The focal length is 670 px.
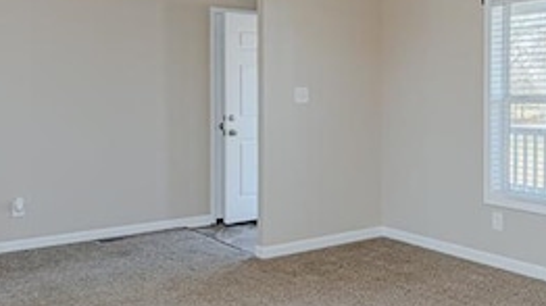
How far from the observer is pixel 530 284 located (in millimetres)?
4340

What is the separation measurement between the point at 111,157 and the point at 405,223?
260 centimetres

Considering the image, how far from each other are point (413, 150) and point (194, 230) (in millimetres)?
2145

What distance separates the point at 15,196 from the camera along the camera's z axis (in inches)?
218

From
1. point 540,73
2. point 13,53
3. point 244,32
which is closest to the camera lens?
point 540,73

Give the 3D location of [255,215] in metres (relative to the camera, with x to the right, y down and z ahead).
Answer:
(-0.16, 0.60, 6.59)

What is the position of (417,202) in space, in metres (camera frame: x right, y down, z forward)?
(1.19, 0.40, 5.42)

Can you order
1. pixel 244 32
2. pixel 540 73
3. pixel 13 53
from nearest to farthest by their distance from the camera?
pixel 540 73, pixel 13 53, pixel 244 32

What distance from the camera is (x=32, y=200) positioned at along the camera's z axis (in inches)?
221

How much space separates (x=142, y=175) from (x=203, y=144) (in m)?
0.65

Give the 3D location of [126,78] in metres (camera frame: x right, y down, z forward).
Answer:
(-1.28, -0.67, 5.97)

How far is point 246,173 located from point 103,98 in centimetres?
152

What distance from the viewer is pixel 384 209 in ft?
18.9

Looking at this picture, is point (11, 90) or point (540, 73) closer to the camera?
point (540, 73)

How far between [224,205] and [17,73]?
7.11 feet

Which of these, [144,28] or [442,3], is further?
[144,28]

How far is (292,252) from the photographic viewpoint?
5.28 meters

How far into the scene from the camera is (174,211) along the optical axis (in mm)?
6322

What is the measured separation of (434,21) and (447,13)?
0.48ft

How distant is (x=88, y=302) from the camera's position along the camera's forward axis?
13.8 feet

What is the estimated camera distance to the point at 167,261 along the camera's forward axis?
5150 millimetres

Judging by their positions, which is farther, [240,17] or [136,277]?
[240,17]

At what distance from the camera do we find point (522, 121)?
459 cm
